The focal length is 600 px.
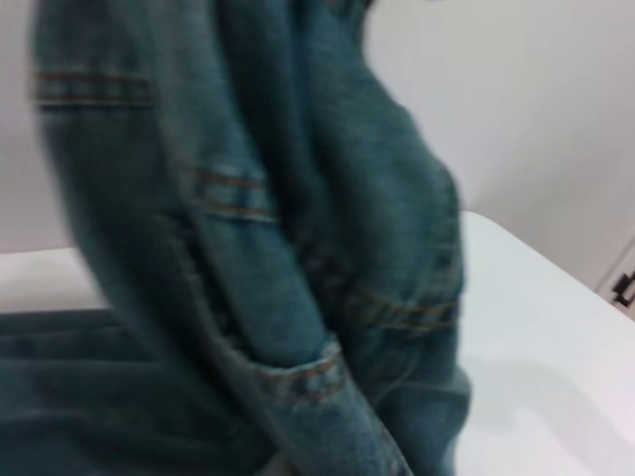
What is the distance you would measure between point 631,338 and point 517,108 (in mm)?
215

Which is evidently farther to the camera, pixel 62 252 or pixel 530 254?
pixel 530 254

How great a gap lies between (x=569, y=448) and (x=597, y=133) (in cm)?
38.2

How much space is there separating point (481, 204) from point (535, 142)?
0.07 metres

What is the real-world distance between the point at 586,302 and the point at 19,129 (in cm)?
45.8

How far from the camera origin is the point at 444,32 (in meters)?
0.43

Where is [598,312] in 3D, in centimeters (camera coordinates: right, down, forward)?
(24.5, 6.2, 52.1)

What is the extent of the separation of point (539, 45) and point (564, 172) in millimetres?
183

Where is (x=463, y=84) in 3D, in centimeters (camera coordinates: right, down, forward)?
(11.9, -12.2, 47.5)

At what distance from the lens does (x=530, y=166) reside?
1.951 feet

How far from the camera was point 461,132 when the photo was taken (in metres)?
0.51

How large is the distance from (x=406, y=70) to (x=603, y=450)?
27.6cm

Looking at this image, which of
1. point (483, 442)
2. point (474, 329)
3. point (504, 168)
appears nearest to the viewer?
point (483, 442)

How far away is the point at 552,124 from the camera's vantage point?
0.57 m

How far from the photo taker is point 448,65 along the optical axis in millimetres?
453

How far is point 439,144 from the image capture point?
1.651 ft

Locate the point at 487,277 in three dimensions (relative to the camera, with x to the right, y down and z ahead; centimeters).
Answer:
(14.7, 3.1, 50.6)

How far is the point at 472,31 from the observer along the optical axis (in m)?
0.45

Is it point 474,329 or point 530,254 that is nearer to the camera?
point 474,329

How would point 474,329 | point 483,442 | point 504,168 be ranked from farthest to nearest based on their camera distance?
point 504,168, point 474,329, point 483,442

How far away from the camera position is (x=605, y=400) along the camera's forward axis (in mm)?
411

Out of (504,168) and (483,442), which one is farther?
(504,168)

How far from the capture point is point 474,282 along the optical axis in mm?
490
